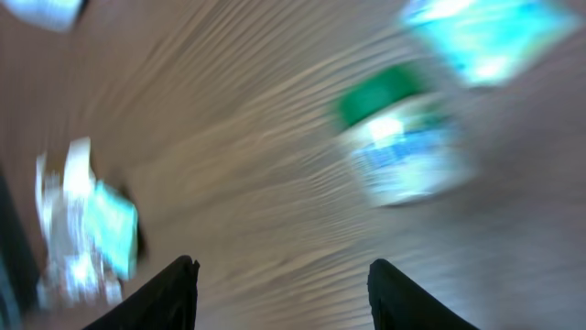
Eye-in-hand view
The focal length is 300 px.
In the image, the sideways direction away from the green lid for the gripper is left.
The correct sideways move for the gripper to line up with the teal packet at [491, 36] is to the right.
